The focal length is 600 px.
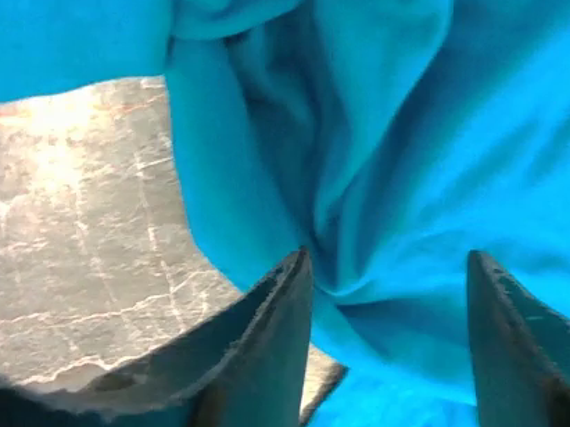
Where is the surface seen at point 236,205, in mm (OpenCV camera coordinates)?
(-12, -2, 160)

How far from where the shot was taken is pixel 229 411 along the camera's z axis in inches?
3.05

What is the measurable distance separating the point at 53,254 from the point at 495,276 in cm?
13.5

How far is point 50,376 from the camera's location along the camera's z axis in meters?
0.21

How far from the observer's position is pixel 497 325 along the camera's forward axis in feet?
0.33

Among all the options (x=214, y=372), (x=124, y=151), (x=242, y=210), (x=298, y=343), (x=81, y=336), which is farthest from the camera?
(x=81, y=336)

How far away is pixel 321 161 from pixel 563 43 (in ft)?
0.28

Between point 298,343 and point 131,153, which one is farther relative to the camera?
point 131,153

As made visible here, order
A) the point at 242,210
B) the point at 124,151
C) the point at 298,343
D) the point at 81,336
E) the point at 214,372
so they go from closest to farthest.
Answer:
the point at 214,372 → the point at 298,343 → the point at 242,210 → the point at 124,151 → the point at 81,336

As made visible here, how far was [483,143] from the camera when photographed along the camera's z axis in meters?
0.18

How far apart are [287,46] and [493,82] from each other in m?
0.06

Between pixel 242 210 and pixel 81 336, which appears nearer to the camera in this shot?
pixel 242 210

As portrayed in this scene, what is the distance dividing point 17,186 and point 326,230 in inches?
3.49

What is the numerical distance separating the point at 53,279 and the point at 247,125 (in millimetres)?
83

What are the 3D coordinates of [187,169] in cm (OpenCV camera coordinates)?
(-2.4, -1.1, 15.8)

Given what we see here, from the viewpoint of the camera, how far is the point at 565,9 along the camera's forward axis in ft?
0.55

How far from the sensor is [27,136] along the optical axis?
18.0cm

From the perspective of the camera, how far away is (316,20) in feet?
0.48

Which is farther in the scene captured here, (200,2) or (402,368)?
(402,368)

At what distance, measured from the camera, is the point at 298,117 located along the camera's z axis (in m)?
0.17

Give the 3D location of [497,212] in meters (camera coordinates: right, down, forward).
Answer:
(0.074, 0.000, 0.200)

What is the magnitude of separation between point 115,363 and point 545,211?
0.16m

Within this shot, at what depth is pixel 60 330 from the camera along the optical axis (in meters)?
0.21
